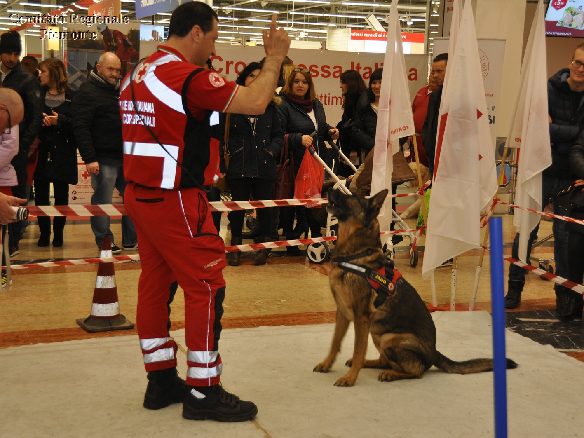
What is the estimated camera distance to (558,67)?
48.4 ft

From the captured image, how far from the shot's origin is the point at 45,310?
4.80 m

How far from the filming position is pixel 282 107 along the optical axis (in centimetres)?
675

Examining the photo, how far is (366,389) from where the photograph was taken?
342 centimetres

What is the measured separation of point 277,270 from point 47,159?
3.04 metres

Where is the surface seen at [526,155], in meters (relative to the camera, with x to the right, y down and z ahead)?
(1.90, -0.51, 4.93)

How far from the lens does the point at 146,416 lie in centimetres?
297

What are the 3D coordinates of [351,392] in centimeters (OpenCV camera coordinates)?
(33, 96, 337)

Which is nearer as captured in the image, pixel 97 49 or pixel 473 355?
pixel 473 355

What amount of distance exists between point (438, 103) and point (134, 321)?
3.27 m

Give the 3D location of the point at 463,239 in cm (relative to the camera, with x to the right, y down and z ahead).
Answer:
(125, 15, 446)

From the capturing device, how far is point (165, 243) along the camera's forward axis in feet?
9.08

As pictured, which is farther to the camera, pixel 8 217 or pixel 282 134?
pixel 282 134

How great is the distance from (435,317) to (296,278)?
68.6 inches

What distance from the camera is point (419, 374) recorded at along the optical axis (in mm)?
3553

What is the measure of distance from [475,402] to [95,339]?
8.03 ft

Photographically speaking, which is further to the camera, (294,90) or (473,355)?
(294,90)

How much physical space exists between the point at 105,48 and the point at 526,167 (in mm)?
6149

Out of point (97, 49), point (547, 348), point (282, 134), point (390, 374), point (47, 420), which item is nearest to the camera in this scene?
point (47, 420)

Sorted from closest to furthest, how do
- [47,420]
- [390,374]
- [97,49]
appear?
1. [47,420]
2. [390,374]
3. [97,49]

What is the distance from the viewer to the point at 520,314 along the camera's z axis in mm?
5189

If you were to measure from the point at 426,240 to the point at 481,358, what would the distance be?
3.36 feet

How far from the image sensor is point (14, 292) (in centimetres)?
530
